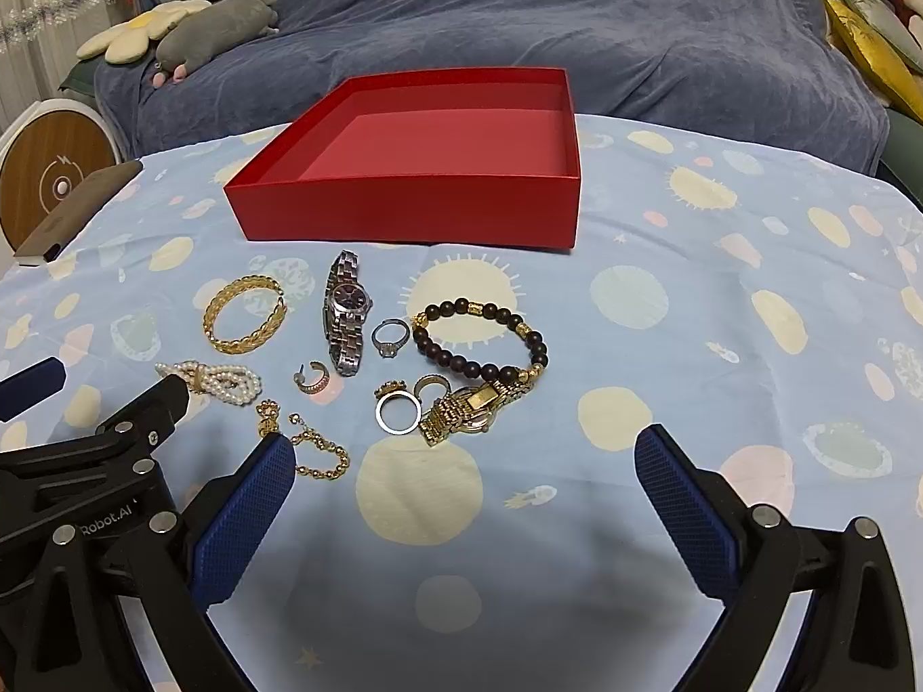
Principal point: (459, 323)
Q: Hey, could you tell me where the silver watch sits relative to the gripper camera? Give me x, y, z in cm, with the axes defined as x forward, y right, z down.
A: (21.9, -6.2, 0.1)
